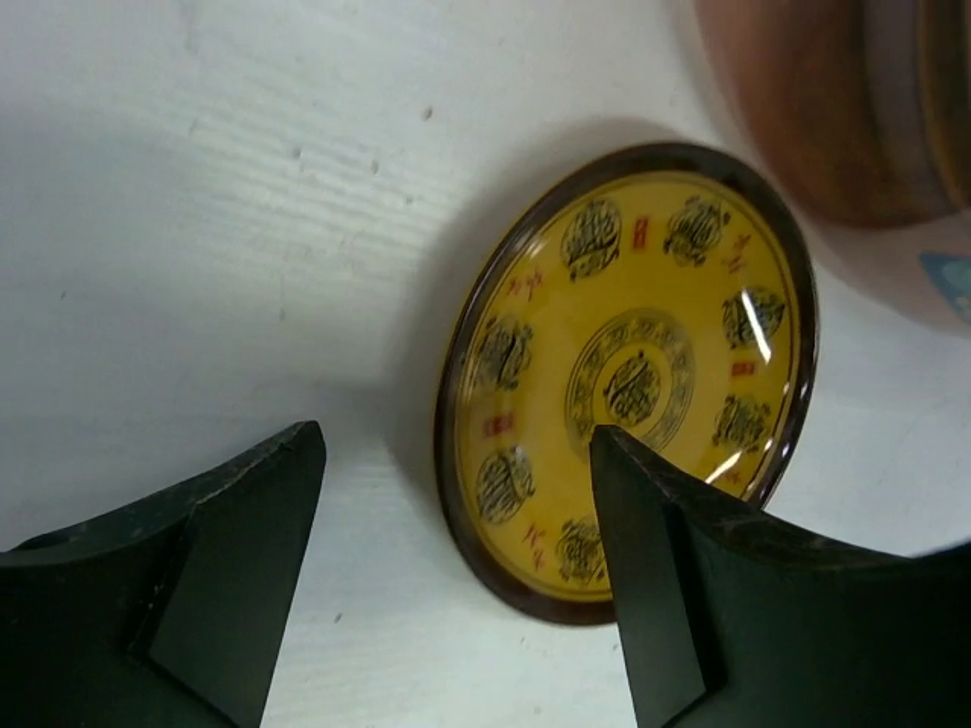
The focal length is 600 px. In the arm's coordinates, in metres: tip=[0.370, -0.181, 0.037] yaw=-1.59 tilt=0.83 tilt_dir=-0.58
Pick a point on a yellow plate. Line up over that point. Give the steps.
Yellow plate: pixel (645, 302)
Spot straight below the gripper: (430, 423)
Gap right in the picture ≈ 0.074 m
Gap up in the picture ≈ 0.028 m
Picture right, in the arm's axes = (cos(yaw), sin(yaw)) = (cos(-1.59), sin(-1.59)) = (-0.019, -1.000)
Picture up, in the arm's axes = (-sin(yaw), cos(yaw)) = (1.000, -0.019)
Move = gap right × picture right + gap up × picture up = 0.074 × (-0.019, -1.000) + 0.028 × (1.000, -0.019) = (0.027, -0.075) m
New position = tip + move = (0.370, -0.181) + (0.027, -0.075) = (0.397, -0.256) m
Length of the move = √(0.027² + (-0.075)²) = 0.080 m
Lined up before the move (within 0.02 m)? 0.080 ≥ 0.02, so no
